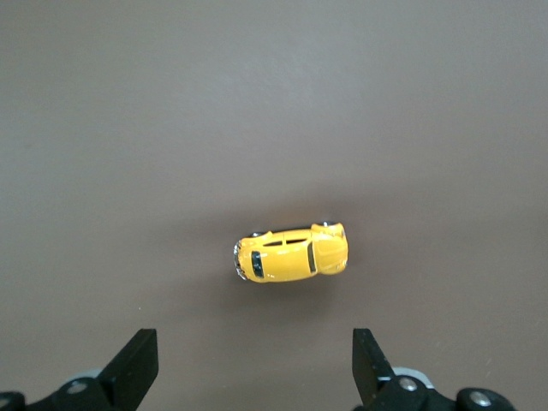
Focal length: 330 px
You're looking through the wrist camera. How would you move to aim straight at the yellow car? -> Right 26 mm and up 10 mm
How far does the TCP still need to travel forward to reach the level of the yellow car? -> 135 mm
